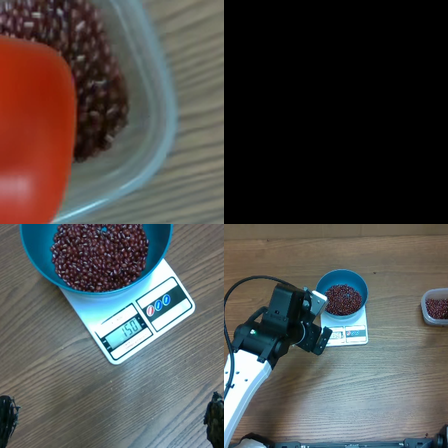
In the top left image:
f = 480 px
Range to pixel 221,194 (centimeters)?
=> 31.1 cm.
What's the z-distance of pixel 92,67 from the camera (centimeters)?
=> 24.8 cm.
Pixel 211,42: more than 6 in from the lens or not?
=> Yes.
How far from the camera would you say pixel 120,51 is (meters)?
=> 0.247 m.
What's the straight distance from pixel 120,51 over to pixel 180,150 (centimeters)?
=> 8.3 cm.
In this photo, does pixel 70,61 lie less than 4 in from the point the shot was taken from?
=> No.
